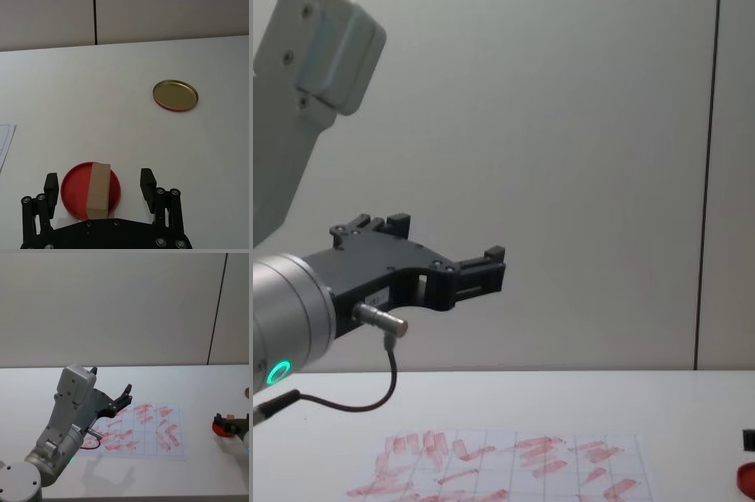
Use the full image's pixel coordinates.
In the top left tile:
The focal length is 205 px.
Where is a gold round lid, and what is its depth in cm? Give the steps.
Position in the image: (175, 94)
Edges: (152, 95), (198, 95)
Size in the image = 198 - 152 = 46 px
Real size ≈ 7.2 cm
Depth = focal length · real size / size in the image = 205 · 7.2 / 46 = 32.1 cm
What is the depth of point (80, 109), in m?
0.313
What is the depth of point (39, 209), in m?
0.141
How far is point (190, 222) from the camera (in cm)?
21.7
